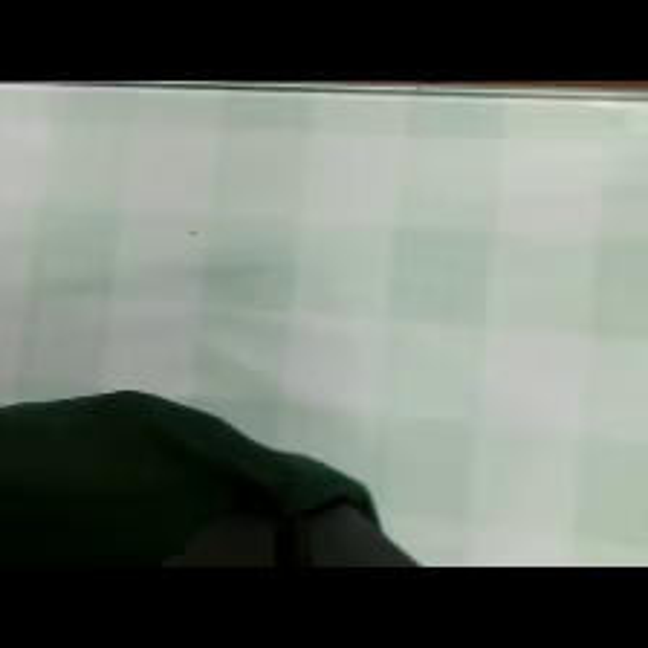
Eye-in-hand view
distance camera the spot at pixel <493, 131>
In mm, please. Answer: It's roughly 275mm from the lens.
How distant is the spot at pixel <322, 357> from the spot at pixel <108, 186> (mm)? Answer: Around 123mm.
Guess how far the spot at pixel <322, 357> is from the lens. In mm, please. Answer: Roughly 275mm.
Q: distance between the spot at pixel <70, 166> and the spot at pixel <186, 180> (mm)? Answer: My estimate is 55mm.
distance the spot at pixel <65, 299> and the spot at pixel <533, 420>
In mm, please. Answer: Around 204mm.
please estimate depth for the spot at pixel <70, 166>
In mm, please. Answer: Approximately 300mm.
